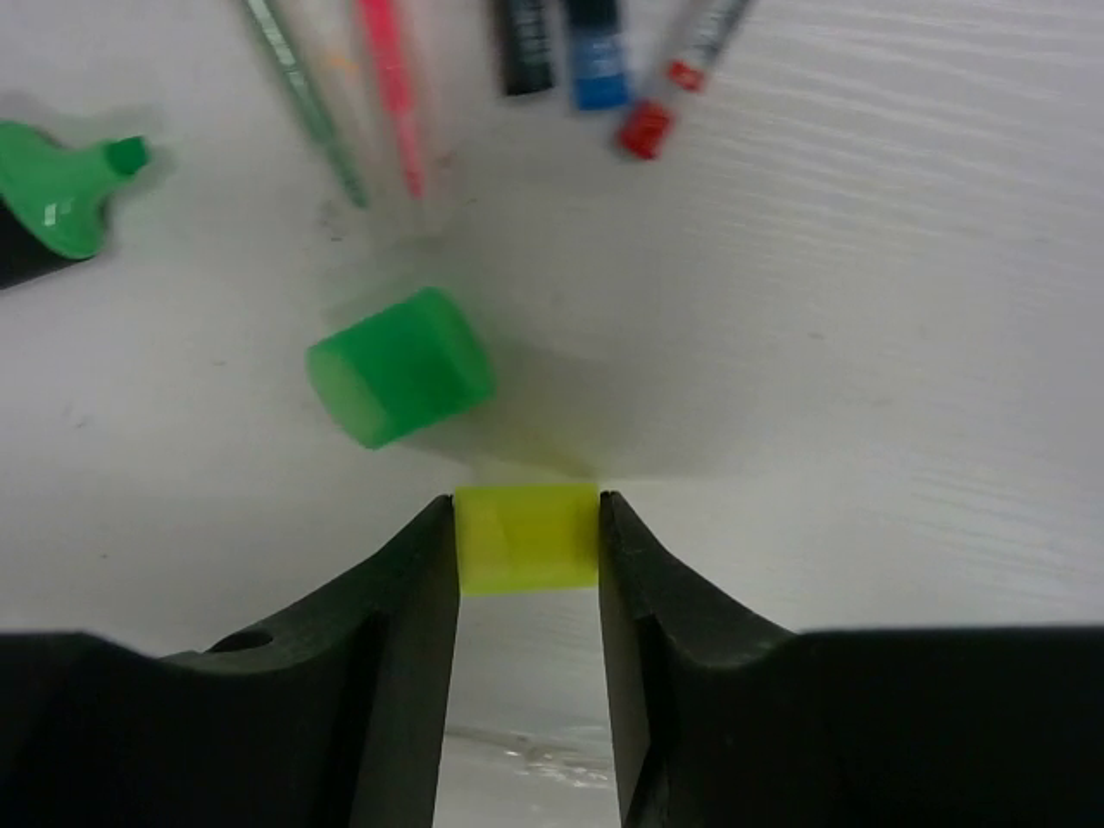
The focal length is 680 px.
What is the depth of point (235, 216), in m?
0.139
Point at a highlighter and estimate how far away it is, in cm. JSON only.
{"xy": [595, 59], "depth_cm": 10.9}
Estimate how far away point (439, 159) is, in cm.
12.5
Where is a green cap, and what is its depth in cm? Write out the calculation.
Location: (407, 366)
Edges: (328, 408), (473, 335)
Size in the image = sqrt((473 - 328)^2 + (408 - 335)^2) = 162 px
Actual size ≈ 3.4 cm
Depth = focal length * actual size / size in the image = 680 * 3.4 / 162 = 14.3 cm
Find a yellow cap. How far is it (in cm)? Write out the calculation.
Location: (526, 539)
Edges: (525, 487), (530, 590)
Size in the image = sqrt((530 - 525)^2 + (590 - 487)^2) = 103 px
Actual size ≈ 2.3 cm
Depth = focal length * actual size / size in the image = 680 * 2.3 / 103 = 15.2 cm
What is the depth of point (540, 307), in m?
0.141
